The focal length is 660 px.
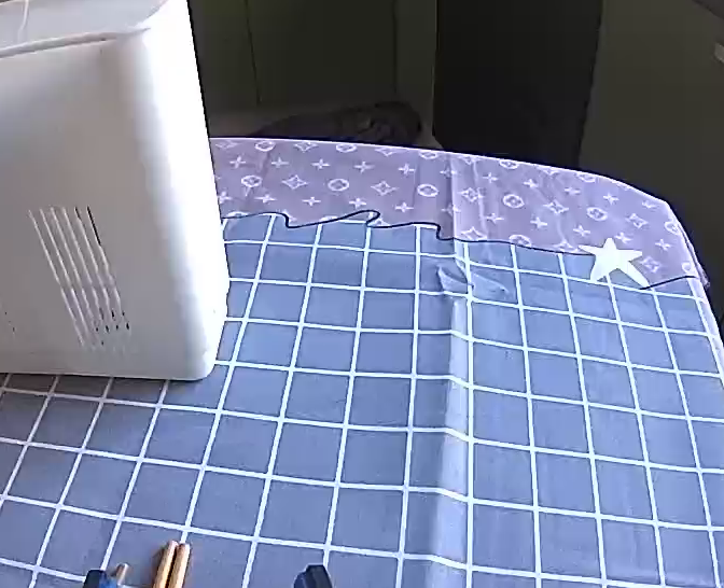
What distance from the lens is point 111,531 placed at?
217 millimetres

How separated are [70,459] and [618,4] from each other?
92.9cm

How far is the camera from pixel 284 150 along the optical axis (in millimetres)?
416

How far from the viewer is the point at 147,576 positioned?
0.205m

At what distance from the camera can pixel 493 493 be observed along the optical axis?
9.37 inches

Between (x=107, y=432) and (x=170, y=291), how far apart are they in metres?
0.069

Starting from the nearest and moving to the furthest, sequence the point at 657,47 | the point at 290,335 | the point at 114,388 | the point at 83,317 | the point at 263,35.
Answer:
the point at 83,317, the point at 114,388, the point at 290,335, the point at 657,47, the point at 263,35

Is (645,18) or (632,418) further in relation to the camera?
(645,18)

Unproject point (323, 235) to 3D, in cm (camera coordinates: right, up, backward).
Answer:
(-1.9, 3.1, -34.7)

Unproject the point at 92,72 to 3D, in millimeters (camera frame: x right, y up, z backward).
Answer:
(-72, 66, -172)

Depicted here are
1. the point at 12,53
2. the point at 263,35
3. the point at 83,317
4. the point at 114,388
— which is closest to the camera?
the point at 12,53

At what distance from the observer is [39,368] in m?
0.267

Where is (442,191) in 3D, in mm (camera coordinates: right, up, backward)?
(48, 61, -385)

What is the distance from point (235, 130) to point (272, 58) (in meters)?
0.245

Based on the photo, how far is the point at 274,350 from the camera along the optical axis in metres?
0.288

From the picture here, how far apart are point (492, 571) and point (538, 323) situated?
0.421ft

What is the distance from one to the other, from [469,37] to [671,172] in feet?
2.203

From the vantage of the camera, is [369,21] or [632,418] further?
[369,21]

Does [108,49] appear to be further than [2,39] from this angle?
No

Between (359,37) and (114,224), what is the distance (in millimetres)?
1699

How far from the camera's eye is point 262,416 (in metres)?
0.260

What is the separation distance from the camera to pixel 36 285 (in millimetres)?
231

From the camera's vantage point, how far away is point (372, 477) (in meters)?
0.240
